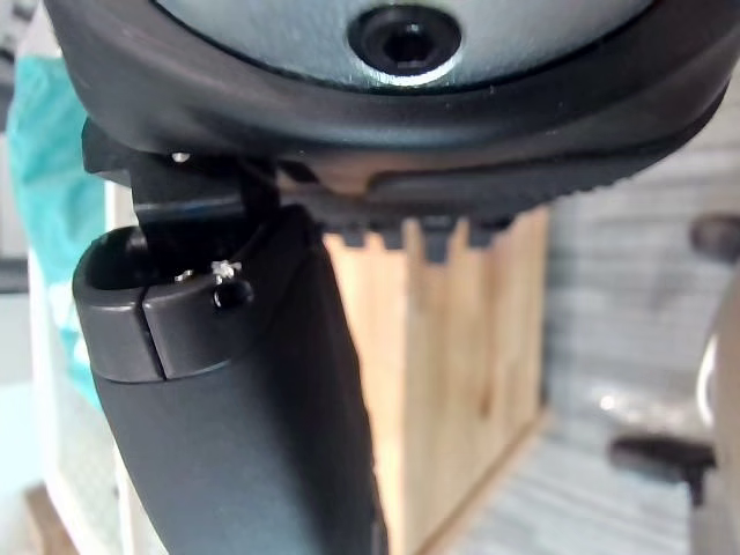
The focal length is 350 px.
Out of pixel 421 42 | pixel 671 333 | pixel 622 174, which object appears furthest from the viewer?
pixel 671 333

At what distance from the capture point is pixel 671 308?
1.678 feet

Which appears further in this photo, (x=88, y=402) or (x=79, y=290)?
(x=88, y=402)

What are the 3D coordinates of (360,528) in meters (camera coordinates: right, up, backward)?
(-0.004, -0.055, -0.078)

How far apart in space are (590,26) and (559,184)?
2.7 centimetres

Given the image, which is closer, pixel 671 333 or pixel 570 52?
pixel 570 52

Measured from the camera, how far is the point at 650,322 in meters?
0.529

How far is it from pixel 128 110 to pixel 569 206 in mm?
641

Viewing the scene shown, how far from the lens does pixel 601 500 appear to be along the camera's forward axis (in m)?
0.599

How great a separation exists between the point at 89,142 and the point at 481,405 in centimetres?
47.6

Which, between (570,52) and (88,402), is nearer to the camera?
(570,52)

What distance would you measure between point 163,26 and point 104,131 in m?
0.030

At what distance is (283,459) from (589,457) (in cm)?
71.9

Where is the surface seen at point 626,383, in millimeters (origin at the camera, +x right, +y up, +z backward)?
(397, -161, -558)

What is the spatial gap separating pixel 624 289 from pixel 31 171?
75.7 centimetres

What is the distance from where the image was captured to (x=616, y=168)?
62 millimetres

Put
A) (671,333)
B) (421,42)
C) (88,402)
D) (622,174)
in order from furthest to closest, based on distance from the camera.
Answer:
(671,333)
(88,402)
(622,174)
(421,42)

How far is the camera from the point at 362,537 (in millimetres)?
80

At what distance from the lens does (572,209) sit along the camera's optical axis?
573 mm

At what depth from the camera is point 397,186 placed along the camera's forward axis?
0.224 feet

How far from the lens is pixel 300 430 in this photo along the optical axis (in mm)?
62

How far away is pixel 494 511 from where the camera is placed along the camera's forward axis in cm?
73.6

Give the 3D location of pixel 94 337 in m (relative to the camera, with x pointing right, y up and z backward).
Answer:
(-0.043, -0.008, -0.053)
